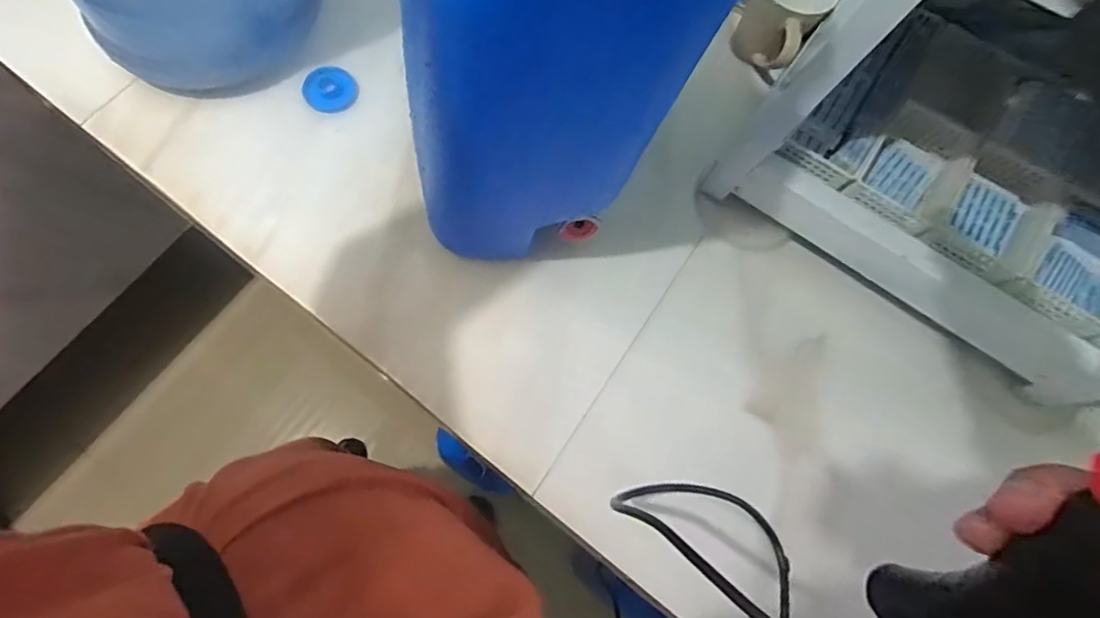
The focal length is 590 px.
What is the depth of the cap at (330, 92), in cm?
65.7
